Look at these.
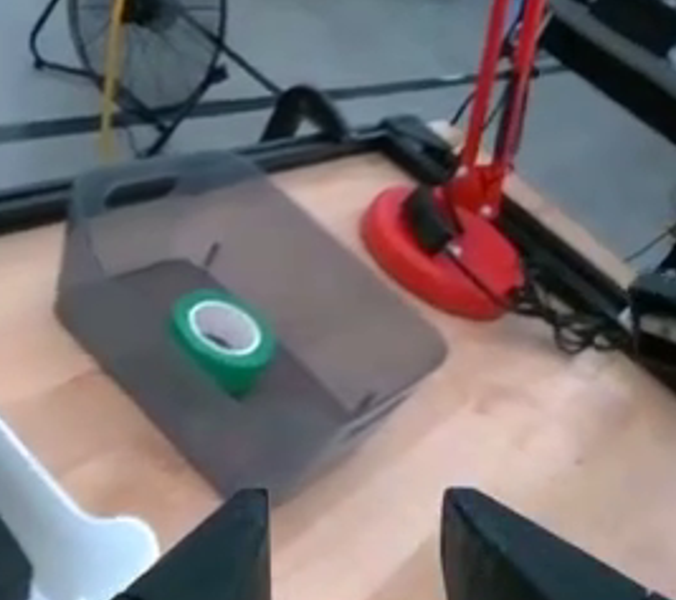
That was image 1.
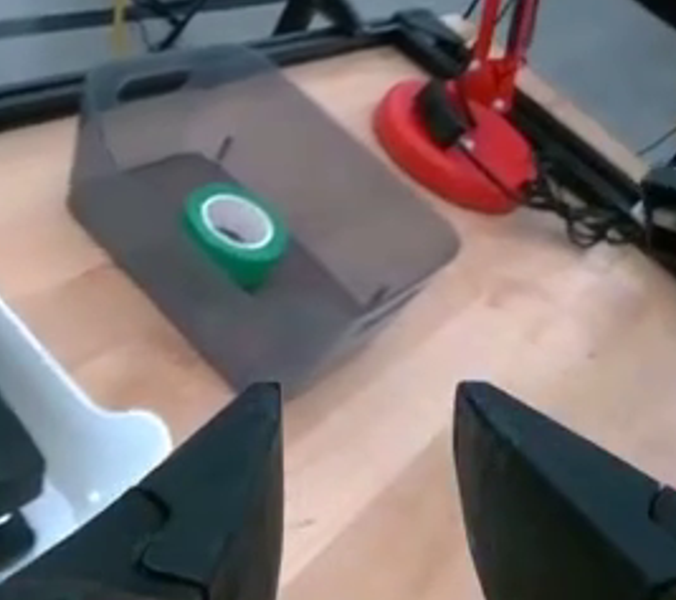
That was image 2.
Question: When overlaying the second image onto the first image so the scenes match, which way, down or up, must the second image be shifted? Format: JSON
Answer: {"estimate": "down"}

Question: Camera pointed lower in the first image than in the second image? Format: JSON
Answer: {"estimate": "no"}

